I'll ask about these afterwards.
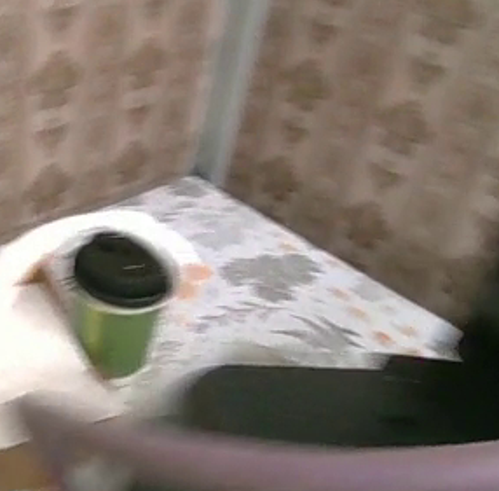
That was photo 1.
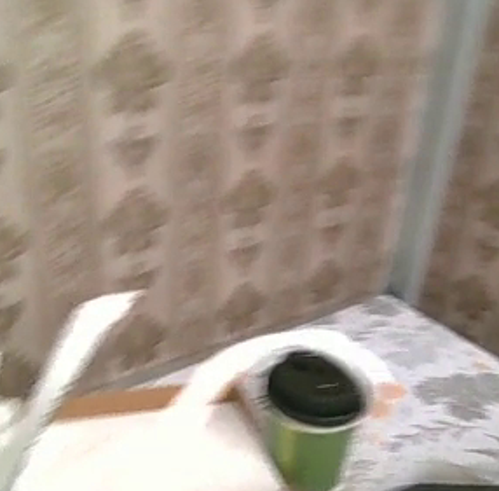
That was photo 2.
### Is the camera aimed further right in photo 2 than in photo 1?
no

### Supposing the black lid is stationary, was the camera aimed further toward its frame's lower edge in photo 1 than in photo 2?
yes

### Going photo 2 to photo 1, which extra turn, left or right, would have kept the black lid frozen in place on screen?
left

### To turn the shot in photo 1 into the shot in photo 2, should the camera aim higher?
yes

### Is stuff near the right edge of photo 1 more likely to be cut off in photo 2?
yes

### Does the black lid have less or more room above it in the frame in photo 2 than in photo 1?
more

